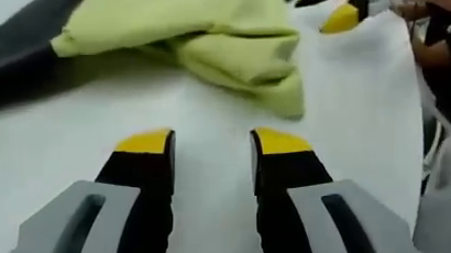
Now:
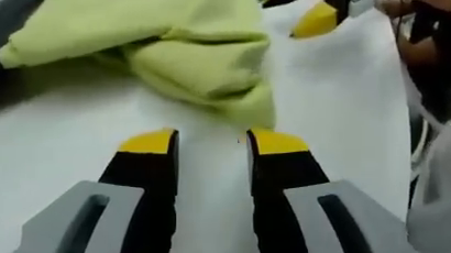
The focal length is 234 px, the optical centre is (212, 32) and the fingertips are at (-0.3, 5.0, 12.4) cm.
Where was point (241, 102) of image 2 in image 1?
[276, 89]
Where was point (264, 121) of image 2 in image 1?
[294, 108]
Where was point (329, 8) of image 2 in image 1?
[351, 8]
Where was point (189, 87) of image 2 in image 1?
[235, 74]
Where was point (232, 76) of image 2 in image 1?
[270, 65]
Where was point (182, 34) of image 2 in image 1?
[224, 29]
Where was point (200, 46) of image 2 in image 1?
[242, 39]
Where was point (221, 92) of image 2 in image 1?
[261, 79]
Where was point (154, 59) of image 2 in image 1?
[202, 51]
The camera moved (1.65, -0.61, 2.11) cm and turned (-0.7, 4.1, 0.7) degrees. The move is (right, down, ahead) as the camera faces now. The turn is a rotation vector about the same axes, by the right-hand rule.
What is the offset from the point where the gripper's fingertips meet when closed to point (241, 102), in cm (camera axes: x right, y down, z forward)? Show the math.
Match in image 1: (276, 89)
Lens distortion: too large to triangulate
Depth ≈ 13.8 cm
Right of the camera ≈ 1.8 cm
Down from the camera ≈ 4.3 cm
Offset = (right, down, depth) - fingertips = (1.8, 4.3, 13.8) - (-0.3, 5.0, 12.4) = (2.1, -0.7, 1.4) cm
Would closing now pinch that exact spot? maybe
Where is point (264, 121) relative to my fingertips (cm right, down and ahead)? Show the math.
Match in image 1: (294, 108)
Lens distortion: significant, but it mostly cancels in the depth
Without the rotation = (294, 108) rotated by (0.7, -4.1, -0.7) degrees = (276, 102)
Disparity in y = 102 - 121 = -19 px
Pixels from centre = 102 - 32 = 70 px
Depth = (focal length * move down - pixels from centre * move ahead) / disparity = (234 * (-0.61) - 70 * 2.11) / (-19) = (-142.74 - 147.7) / (-19) = -290.44 / (-19) = 15.3 cm
Right of the camera ≈ 3.7 cm
Down from the camera ≈ 6.2 cm
Offset = (right, down, depth) - fingertips = (3.7, 6.2, 15.3) - (-0.3, 5.0, 12.4) = (4.0, 1.2, 2.9) cm
Would closing now pinch that exact spot? no
